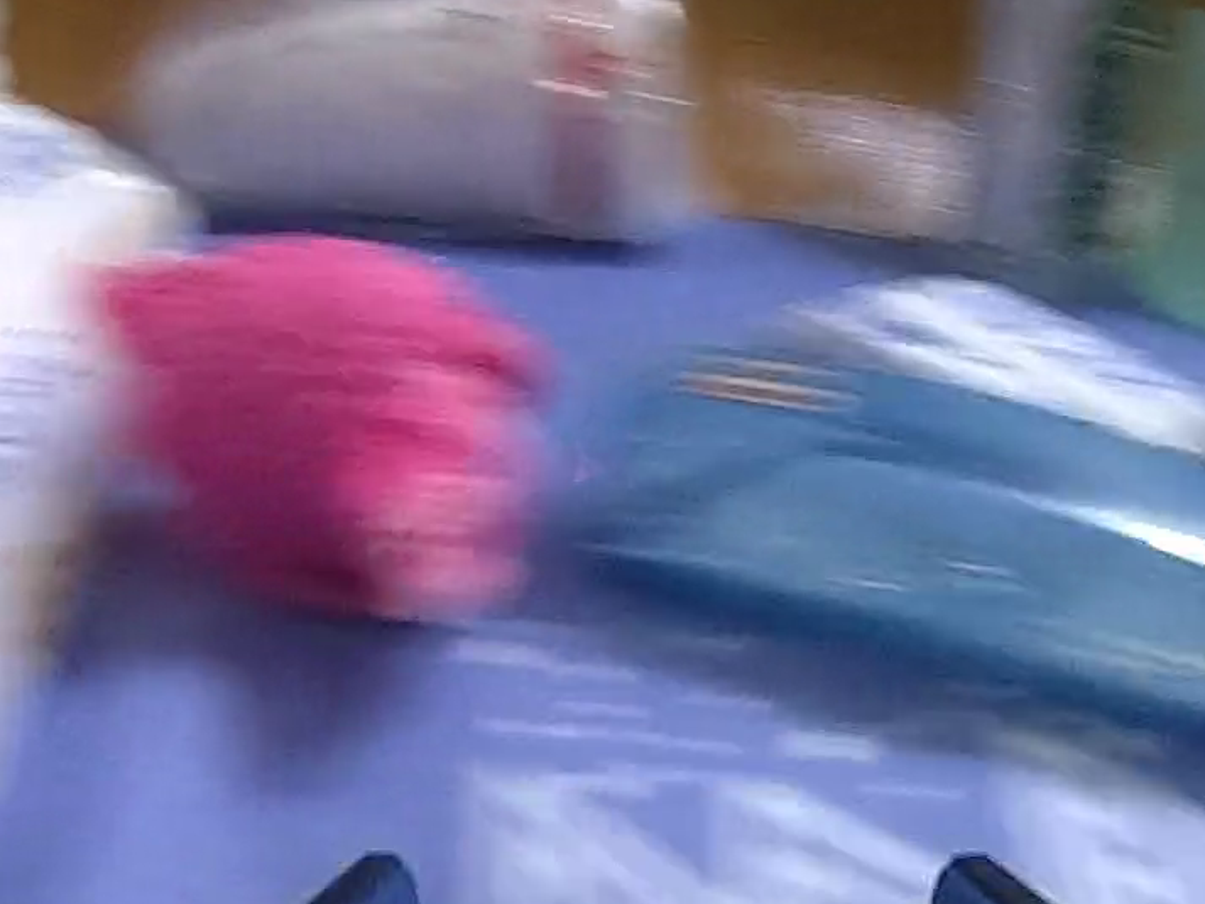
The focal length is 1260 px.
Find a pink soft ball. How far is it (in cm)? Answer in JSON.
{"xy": [327, 418], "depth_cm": 17.0}
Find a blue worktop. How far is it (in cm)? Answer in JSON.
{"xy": [259, 779], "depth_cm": 17.0}
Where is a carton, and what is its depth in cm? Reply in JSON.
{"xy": [1065, 75], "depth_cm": 32.8}
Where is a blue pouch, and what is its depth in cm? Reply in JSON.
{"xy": [970, 546], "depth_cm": 19.8}
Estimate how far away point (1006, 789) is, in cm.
18.7
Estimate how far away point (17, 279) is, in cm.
17.6
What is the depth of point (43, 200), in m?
0.199
